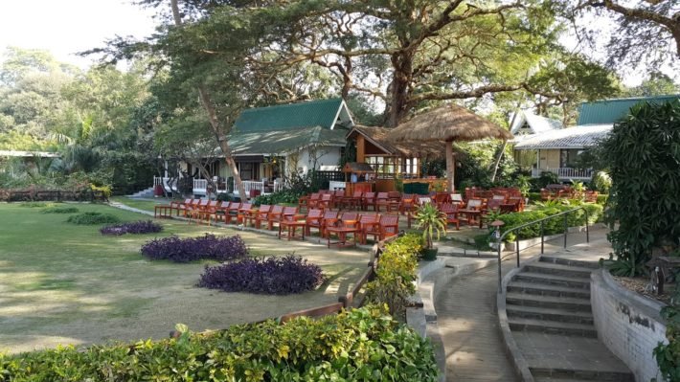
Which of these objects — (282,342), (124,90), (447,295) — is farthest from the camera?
(124,90)

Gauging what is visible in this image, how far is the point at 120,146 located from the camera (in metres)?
39.8

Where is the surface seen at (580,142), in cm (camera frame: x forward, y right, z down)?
(3353, 1524, -309)

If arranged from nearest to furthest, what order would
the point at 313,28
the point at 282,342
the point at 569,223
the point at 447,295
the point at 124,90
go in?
the point at 282,342
the point at 447,295
the point at 569,223
the point at 313,28
the point at 124,90

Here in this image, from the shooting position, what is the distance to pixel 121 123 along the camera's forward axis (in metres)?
44.9

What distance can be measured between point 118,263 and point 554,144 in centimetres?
3005

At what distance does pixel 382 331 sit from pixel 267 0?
20.6m

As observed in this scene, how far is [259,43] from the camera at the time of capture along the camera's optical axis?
19500mm

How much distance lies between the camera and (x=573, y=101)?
22.9 m

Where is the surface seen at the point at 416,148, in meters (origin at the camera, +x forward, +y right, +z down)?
(26.36, 3.79, -2.10)

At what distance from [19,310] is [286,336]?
6.07 m

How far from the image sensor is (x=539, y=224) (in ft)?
47.9

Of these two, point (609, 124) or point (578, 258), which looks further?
point (609, 124)

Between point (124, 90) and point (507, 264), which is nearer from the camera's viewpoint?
point (507, 264)

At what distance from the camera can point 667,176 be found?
8125 millimetres

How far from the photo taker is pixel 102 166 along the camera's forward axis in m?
39.1

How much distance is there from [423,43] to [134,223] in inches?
719

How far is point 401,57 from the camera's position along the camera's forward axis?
26969mm

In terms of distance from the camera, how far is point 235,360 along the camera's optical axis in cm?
377

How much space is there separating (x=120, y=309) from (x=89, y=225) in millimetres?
13259

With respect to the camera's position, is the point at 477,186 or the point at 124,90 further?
the point at 124,90

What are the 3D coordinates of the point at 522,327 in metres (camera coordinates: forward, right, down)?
(9.09, 3.13, 2.35)

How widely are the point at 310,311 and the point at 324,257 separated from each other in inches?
318
